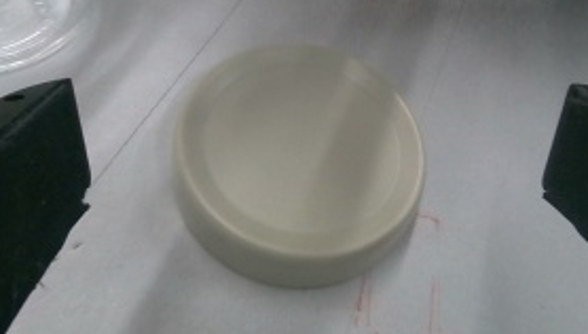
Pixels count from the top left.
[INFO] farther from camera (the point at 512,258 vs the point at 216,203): The point at 512,258.
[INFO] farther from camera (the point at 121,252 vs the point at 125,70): The point at 125,70.
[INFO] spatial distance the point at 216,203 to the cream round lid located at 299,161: 1.1 in.
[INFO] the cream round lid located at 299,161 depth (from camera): 5.5 in.
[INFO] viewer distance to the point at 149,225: 5.6 in.
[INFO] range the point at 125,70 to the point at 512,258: 6.0 in.
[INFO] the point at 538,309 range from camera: 5.9 in.
